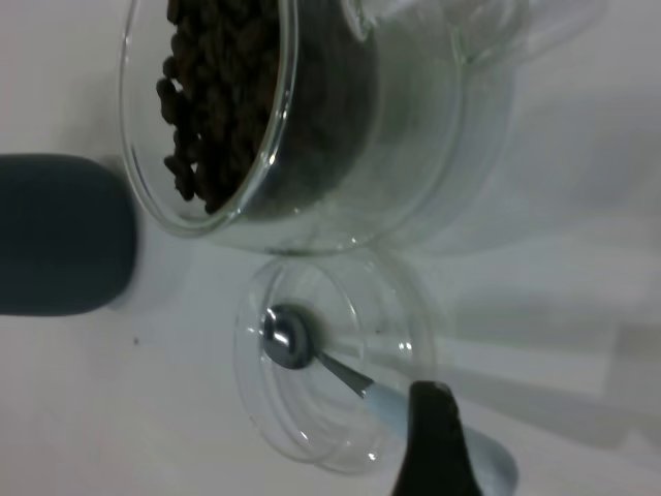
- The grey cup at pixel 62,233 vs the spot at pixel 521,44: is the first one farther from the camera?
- yes
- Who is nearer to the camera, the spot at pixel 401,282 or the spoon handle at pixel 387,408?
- the spoon handle at pixel 387,408
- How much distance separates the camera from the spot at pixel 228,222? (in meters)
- about 0.164 meters
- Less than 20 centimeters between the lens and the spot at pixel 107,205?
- no
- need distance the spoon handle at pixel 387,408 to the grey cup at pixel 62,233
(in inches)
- about 8.9 inches
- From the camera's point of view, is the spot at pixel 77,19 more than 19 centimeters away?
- yes
